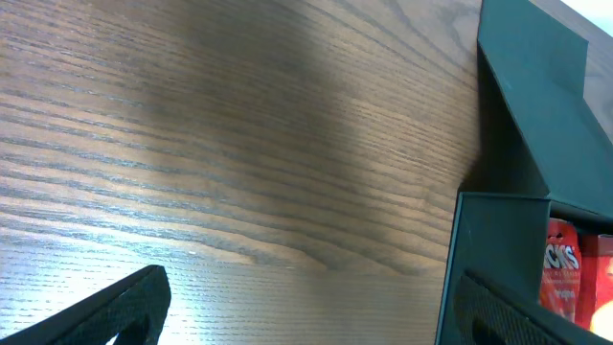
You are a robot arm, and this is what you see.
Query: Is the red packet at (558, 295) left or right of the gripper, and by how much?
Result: Right by 9.2 in.
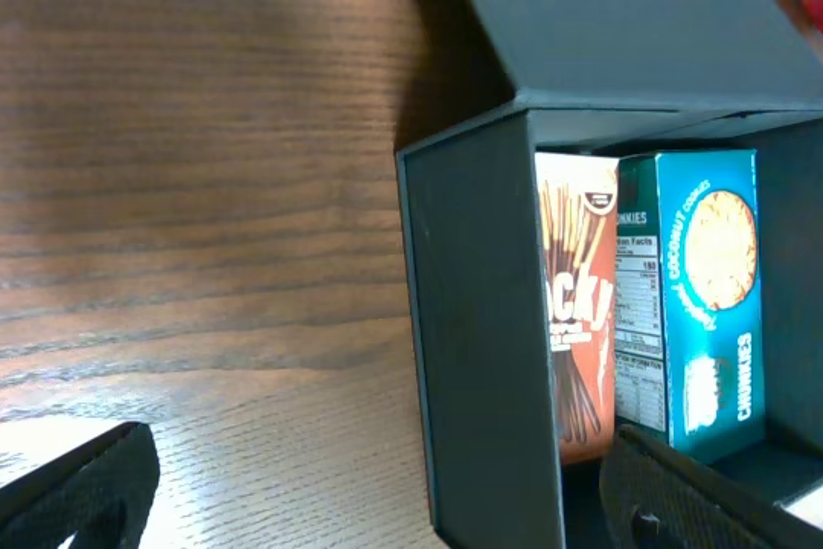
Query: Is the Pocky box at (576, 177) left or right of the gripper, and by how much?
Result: Right by 3.6 in.
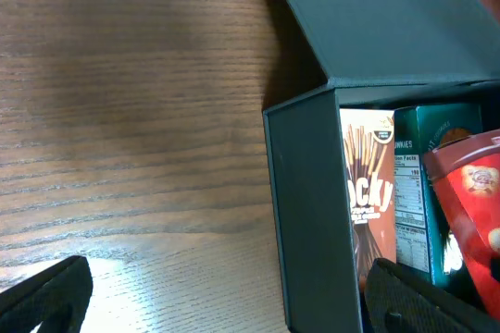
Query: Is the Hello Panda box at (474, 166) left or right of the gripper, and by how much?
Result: Right by 6.9 in.
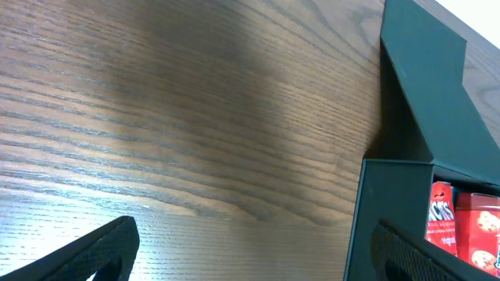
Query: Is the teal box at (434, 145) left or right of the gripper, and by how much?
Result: Right by 7.2 in.
